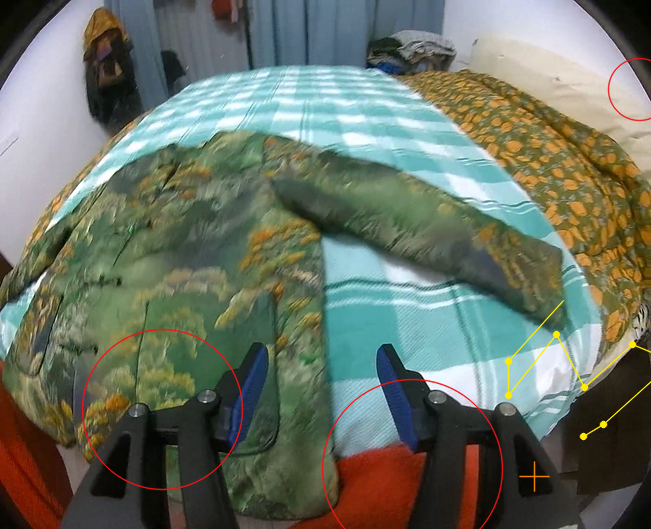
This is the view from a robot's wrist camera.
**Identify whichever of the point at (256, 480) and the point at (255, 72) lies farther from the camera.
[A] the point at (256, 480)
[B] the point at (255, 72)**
[B] the point at (255, 72)

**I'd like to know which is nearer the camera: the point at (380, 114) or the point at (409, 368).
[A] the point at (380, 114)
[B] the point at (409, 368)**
[B] the point at (409, 368)

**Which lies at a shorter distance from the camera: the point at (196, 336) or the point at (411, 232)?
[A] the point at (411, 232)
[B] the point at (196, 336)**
[B] the point at (196, 336)

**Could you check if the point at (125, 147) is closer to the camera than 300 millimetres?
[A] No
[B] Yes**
[A] No

